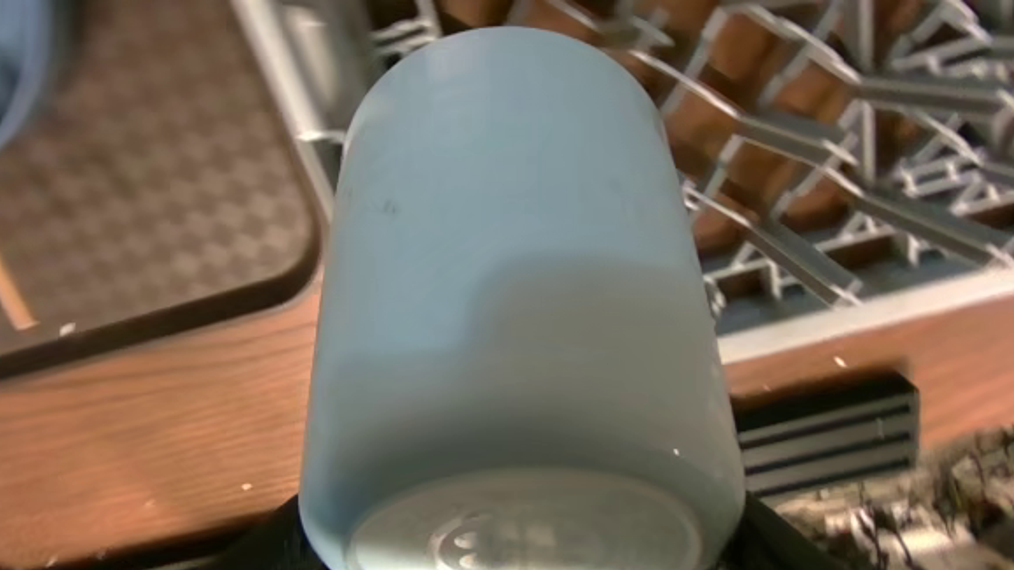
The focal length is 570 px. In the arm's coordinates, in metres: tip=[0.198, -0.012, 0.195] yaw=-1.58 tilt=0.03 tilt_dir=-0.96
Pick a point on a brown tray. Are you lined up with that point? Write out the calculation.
Brown tray: at (146, 209)
Where the gripper would land: (494, 216)
Offset right in the picture: about -0.174 m
Offset up in the picture: about 0.002 m
Picture right, in the arm's axes = (cos(yaw), sin(yaw)) = (cos(-1.58), sin(-1.58)) = (-0.009, -1.000)
Picture up, in the arm's axes = (-sin(yaw), cos(yaw)) = (1.000, -0.009)
Move = offset right * picture right + offset up * picture up = -0.174 * (-0.009, -1.000) + 0.002 * (1.000, -0.009) = (0.004, 0.174) m
Goal = tip + move = (0.198, -0.012) + (0.004, 0.174) = (0.202, 0.162) m
Distance to move = sqrt(0.004^2 + 0.174^2) = 0.174 m
Lined up (within 0.02 m)? 0.174 >= 0.02, so no
